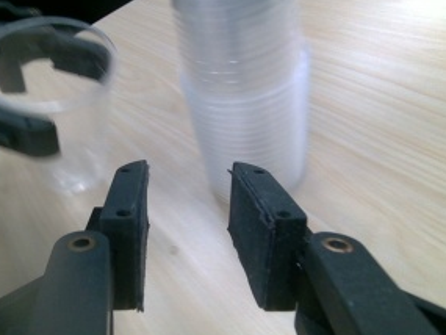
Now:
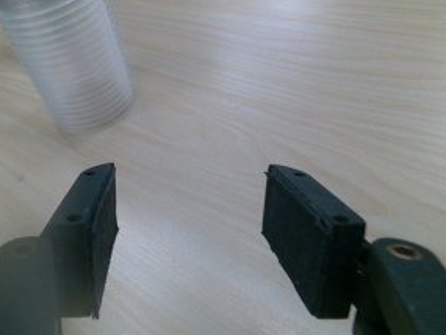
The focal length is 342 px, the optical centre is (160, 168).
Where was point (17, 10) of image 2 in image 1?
[212, 91]
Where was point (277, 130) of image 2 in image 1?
out of view
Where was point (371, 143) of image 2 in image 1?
out of view
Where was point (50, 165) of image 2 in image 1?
[205, 239]
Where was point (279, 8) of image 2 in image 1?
out of view
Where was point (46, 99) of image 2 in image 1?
[208, 167]
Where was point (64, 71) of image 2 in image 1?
[243, 151]
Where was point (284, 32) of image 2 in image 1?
out of view
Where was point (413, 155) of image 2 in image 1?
out of view
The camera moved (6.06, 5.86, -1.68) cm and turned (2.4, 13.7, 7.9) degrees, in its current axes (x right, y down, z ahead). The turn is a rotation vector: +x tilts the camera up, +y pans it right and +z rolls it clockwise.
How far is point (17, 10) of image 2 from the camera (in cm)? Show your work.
Match in image 1: (212, 91)
Lens distortion: small
Corrected for the turn = (212, 91) rotated by (-2.4, -13.7, -7.9) degrees = (120, 106)
Parallax in x = 120 - 17 = 103 px
Pixels from centre = 120 - 160 = -40 px
Depth = (focal length * move right - pixels from centre * move ahead) / parallax = (342 * 6.06 - (-40) * (-1.68)) / 103 = (2072.52 - 67.2) / 103 = 2005.32 / 103 = 19.5 cm
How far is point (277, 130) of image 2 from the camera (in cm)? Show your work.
Match in image 1: out of view, so can't triangulate
Depth ≈ 21.8 cm
